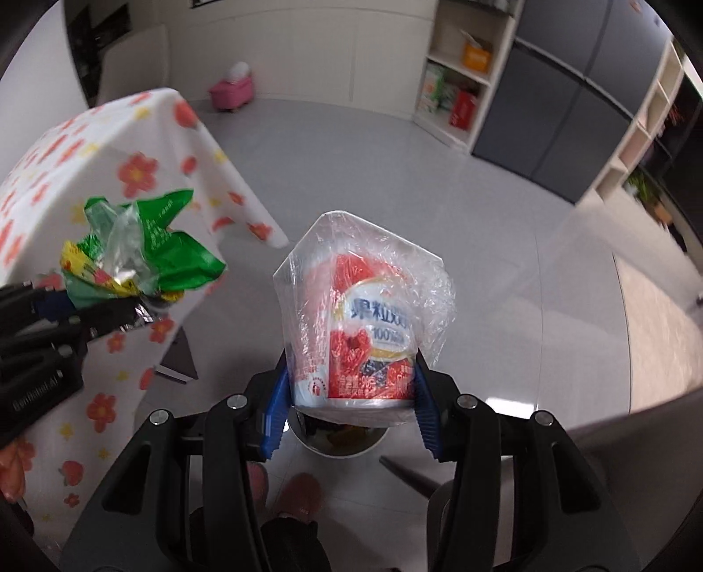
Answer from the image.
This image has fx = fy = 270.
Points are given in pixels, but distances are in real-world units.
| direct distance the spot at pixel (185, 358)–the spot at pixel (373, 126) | 1.51 metres |
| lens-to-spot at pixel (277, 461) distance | 0.63 metres |
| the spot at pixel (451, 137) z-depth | 1.34 metres |
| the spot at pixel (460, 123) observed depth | 1.38 metres |
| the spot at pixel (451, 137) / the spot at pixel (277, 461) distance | 1.72 metres |
